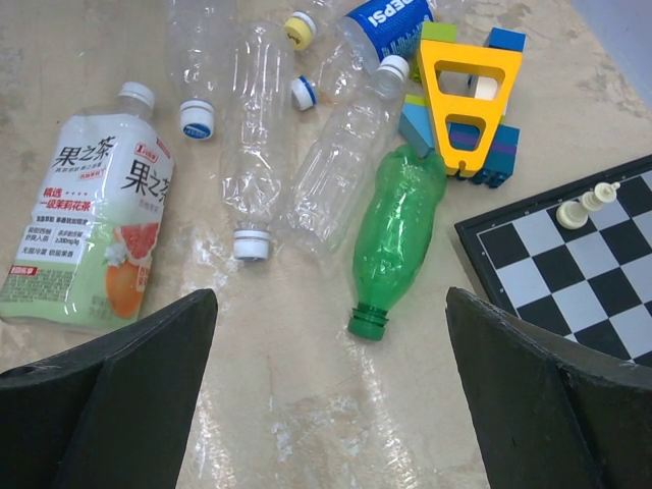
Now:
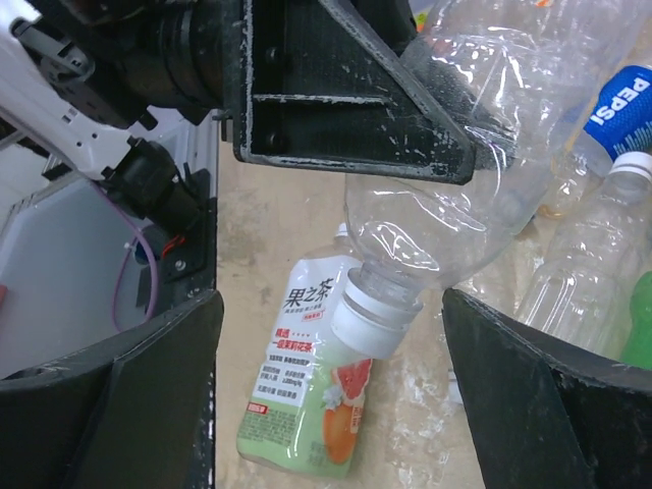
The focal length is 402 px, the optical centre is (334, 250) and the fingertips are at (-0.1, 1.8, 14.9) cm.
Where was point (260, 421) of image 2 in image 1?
[28, 282]
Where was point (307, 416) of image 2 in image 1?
[86, 272]
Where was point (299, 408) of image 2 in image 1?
[76, 265]
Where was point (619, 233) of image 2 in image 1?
[376, 120]
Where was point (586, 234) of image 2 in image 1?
[352, 117]
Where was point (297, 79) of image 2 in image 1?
out of view
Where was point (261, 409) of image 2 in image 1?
[28, 270]
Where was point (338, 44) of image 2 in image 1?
out of view
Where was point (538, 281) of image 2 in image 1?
[312, 153]
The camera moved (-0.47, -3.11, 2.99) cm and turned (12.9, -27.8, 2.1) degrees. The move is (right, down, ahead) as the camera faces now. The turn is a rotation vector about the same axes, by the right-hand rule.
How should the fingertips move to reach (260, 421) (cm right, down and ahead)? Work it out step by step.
In image 1: (28, 282)
Lens distortion: small
Without the rotation = (28, 282) rotated by (-12.9, 27.8, -2.1) degrees = (264, 368)
Shift in y = 368 - 421 = -53 px
Pixels from centre = 368 - 250 = 118 px
Depth = (focal length * move down - pixels from centre * move ahead) / shift = (402 * (-3.11) - 118 * 2.99) / (-53) = (-1250.22 - 352.82) / (-53) = -1603.04 / (-53) = 30.2 cm
Right of the camera = (x - centre x) * depth / focal length = (260 - 334) * 30.2 / 402 = -5.6 cm
Down from the camera = (y - centre y) * depth / focal length = (421 - 250) * 30.2 / 402 = 12.8 cm
Offset = (right, down, depth) - fingertips = (-5.6, 12.8, 30.2) - (-0.1, 1.8, 14.9) = (-5.5, 11.0, 15.3) cm
If I closed now, would that point be between the fingertips? no
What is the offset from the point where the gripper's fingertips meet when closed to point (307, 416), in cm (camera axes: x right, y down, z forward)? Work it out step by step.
In image 1: (86, 272)
Lens distortion: small
Without the rotation = (86, 272) rotated by (-12.9, 27.8, -2.1) degrees = (305, 361)
Shift in y = 361 - 416 = -55 px
Pixels from centre = 361 - 250 = 111 px
Depth = (focal length * move down - pixels from centre * move ahead) / shift = (402 * (-3.11) - 111 * 2.99) / (-55) = (-1250.22 - 331.89) / (-55) = -1582.11 / (-55) = 28.8 cm
Right of the camera = (x - centre x) * depth / focal length = (307 - 334) * 28.8 / 402 = -1.9 cm
Down from the camera = (y - centre y) * depth / focal length = (416 - 250) * 28.8 / 402 = 11.9 cm
Offset = (right, down, depth) - fingertips = (-1.9, 11.9, 28.8) - (-0.1, 1.8, 14.9) = (-1.8, 10.1, 13.9) cm
If I closed now, would that point be between the fingertips? no
